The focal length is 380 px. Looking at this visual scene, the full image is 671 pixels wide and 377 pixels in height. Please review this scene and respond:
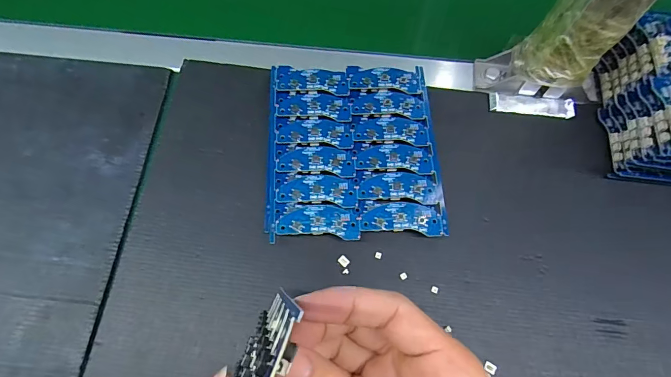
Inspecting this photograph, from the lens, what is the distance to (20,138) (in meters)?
0.330

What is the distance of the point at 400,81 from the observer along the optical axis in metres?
0.340

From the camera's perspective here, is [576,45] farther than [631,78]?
No

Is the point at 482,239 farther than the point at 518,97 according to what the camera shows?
No

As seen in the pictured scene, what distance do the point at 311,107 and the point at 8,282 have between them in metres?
0.273

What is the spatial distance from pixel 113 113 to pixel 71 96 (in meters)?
0.045

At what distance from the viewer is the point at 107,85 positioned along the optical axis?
0.353m

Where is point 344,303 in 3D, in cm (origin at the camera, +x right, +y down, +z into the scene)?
(0.4, 4.9, 16.2)

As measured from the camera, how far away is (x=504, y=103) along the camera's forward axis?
0.352 metres

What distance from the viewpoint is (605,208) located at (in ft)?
1.050

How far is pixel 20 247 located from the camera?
0.298 m

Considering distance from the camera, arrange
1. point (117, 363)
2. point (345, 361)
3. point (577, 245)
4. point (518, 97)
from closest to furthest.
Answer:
point (345, 361), point (117, 363), point (577, 245), point (518, 97)

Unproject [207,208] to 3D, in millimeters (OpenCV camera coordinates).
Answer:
(-106, 17, 311)

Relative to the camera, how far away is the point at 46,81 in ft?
1.142

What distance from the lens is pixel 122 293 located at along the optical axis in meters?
0.287

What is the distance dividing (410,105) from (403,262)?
0.137m

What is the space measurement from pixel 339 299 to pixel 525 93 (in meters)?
0.297

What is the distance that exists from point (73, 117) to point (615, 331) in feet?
1.588

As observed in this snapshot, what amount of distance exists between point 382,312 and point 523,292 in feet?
0.614

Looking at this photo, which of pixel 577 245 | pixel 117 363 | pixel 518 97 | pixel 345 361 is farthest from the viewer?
pixel 518 97

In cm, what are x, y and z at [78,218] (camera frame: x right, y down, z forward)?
(-21.0, 2.4, 30.8)

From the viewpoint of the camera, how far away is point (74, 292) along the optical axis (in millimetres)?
287

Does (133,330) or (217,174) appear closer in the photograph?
(133,330)
